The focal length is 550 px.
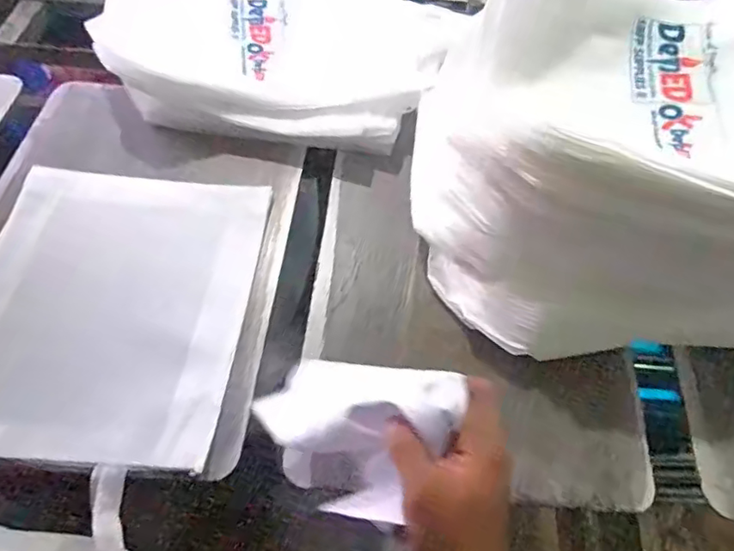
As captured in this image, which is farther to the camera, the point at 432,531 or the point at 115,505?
the point at 115,505

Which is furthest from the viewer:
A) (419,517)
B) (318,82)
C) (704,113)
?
(318,82)

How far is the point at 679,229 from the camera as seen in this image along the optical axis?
661 millimetres

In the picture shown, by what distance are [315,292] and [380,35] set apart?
0.457 meters

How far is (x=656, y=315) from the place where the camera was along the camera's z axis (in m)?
0.698

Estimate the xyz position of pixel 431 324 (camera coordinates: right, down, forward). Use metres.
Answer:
(0.087, 0.060, 0.715)

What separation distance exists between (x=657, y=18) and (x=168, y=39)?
0.703 metres

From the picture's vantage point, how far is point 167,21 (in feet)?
2.897

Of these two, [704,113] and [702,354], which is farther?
[702,354]

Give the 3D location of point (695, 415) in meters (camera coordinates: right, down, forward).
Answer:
(0.395, 0.166, 0.647)

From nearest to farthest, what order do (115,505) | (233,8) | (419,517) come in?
(419,517)
(115,505)
(233,8)

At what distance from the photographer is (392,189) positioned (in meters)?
0.798

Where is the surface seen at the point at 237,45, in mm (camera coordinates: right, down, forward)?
(-205, -373, 876)

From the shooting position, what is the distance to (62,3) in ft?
3.563

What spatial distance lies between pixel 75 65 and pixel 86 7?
28.0 centimetres

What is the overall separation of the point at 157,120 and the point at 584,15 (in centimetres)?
64.7

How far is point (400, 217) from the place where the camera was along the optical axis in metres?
0.775

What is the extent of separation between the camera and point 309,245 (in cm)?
76.1

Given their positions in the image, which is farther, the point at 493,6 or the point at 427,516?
the point at 493,6

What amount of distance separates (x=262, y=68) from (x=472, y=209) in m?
0.443

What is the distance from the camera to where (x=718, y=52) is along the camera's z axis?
1.965 ft

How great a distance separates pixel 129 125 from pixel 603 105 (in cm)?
71.7

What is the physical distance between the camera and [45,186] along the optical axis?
0.790 m
